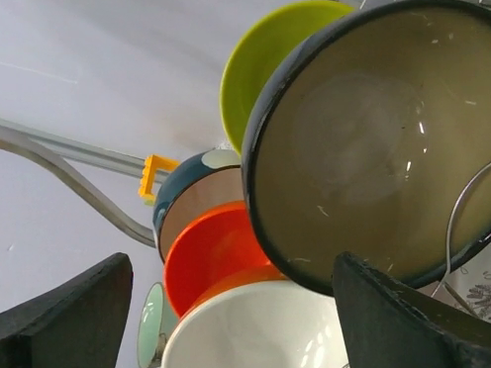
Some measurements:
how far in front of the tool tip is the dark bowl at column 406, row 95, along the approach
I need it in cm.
6.9 centimetres
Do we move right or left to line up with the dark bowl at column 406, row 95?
Right
